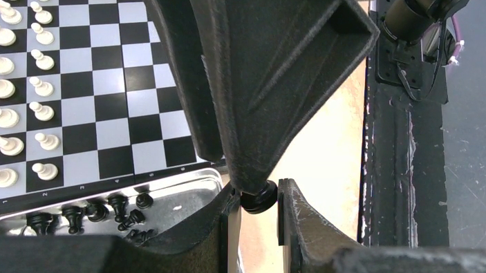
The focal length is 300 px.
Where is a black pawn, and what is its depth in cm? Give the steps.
Position in the image: (136, 218)
Edge pixels: (119, 224), (142, 214)
Apparent span = √((142 - 119)² + (224 - 214)²) = 25 px
Real span ≈ 2.4 cm
Distance from the camera = focal length · real span / apparent span = 300 · 2.4 / 25 = 28.8 cm
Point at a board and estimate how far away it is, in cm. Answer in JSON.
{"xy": [117, 124], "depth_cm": 31.7}
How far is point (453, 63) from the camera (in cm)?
45.7
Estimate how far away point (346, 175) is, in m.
0.37
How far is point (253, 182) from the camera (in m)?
0.12
